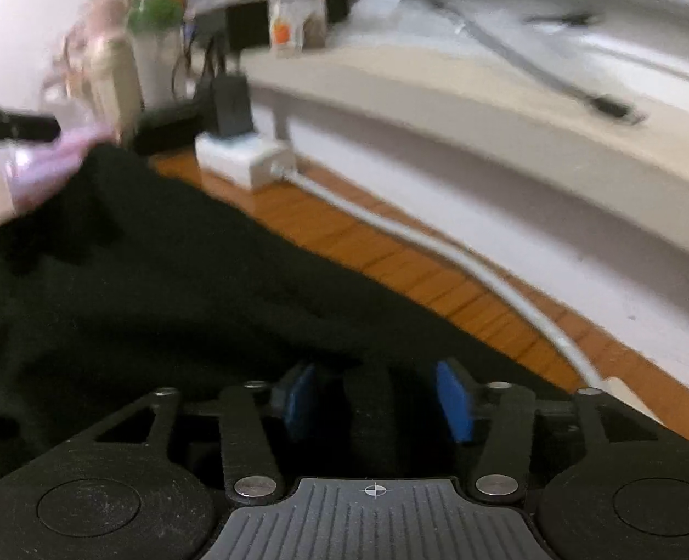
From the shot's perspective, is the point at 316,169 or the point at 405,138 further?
the point at 316,169

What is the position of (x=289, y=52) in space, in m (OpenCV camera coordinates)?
(-0.047, -0.182, 0.295)

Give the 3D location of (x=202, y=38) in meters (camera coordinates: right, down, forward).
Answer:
(-0.155, -0.251, 0.364)

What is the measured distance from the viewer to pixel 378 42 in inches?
11.30

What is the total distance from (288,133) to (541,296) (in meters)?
0.289

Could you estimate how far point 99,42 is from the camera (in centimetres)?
54.0

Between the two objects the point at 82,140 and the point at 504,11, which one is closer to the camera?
the point at 504,11

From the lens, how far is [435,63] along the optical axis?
212mm

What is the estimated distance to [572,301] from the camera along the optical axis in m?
0.188

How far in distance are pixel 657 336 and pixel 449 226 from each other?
0.142m

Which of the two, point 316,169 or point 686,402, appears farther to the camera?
point 316,169

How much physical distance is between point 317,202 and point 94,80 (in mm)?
541

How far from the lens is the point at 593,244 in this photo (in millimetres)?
168

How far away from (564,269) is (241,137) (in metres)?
0.320

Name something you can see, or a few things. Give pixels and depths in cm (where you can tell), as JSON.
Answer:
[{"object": "power strip", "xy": [243, 158], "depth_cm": 33.8}, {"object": "white cable", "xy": [479, 276]}, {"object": "black garment", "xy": [150, 287]}, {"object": "floor", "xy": [451, 298], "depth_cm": 21.7}]

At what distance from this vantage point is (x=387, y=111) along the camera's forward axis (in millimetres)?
195

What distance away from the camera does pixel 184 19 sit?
485 millimetres

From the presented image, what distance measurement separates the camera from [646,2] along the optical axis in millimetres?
138
